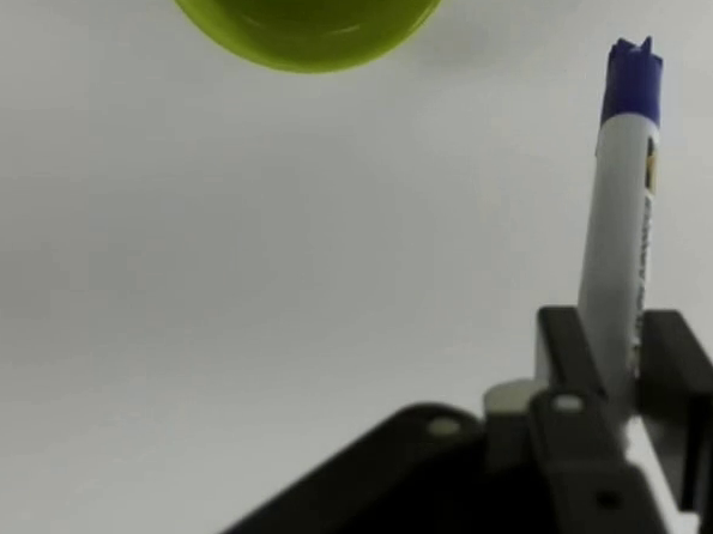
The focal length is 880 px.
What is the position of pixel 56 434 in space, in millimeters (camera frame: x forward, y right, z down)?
(447, -143, 81)

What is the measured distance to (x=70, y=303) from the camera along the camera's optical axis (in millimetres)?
406

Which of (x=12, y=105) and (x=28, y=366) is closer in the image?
(x=12, y=105)

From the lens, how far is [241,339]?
0.424 m

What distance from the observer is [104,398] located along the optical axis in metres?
0.437

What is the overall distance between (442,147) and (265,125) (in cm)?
7.5

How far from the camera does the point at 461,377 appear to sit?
44.5 centimetres

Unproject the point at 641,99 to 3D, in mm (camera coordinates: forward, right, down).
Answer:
(197, 66, -39)

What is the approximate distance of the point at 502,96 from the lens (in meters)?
0.364

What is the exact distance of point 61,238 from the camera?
0.388m

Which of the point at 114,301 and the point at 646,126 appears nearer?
the point at 646,126

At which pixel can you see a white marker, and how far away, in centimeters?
[615,213], 17.9 centimeters

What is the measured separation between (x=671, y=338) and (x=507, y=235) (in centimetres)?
25.5

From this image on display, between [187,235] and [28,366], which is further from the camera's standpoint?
[28,366]

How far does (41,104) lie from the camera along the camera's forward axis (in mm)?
356

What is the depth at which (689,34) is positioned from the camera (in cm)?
35.2

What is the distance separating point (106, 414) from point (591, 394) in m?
0.355

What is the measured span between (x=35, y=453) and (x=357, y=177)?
0.708 feet

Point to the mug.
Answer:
(303, 29)
